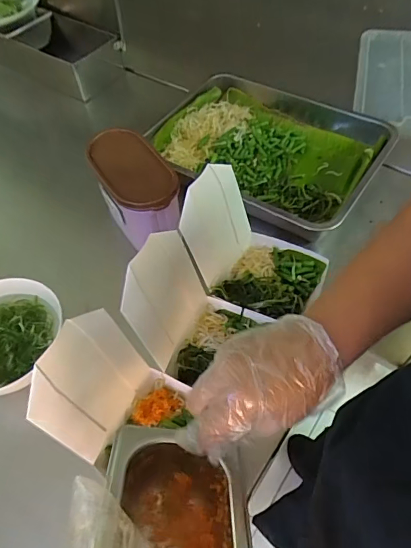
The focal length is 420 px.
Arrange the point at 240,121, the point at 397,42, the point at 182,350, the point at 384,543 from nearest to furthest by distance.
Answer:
the point at 384,543 → the point at 182,350 → the point at 240,121 → the point at 397,42

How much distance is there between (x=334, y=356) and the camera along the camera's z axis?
30.5 cm

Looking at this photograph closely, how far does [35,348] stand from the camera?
53.6cm

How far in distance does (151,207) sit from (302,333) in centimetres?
31.2

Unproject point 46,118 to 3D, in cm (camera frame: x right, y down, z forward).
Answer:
(-36.5, -35.6, 96.5)

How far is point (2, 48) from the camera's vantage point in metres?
0.917

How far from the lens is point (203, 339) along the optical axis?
53.1cm

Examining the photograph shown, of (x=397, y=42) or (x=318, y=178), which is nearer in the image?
(x=318, y=178)

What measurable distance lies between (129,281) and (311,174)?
45.8 cm

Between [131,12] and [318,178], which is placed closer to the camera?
[318,178]

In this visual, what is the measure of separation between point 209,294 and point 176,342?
81 millimetres

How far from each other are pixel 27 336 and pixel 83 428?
0.183m

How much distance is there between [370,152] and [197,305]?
395mm

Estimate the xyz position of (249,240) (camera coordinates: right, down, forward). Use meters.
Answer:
(0.064, -0.048, 0.610)

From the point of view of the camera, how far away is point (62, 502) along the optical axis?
0.472m

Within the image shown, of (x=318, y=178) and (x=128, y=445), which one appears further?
(x=318, y=178)

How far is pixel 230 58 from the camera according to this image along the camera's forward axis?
1329 mm

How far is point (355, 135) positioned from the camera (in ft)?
2.485

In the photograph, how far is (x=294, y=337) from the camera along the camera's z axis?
0.313 meters

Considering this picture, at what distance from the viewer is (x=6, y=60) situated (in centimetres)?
94.8

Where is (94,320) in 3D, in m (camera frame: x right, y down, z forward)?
(-0.107, 0.045, 0.404)

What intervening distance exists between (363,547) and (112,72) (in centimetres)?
93.4

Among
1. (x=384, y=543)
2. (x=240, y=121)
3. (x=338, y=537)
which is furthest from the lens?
(x=240, y=121)
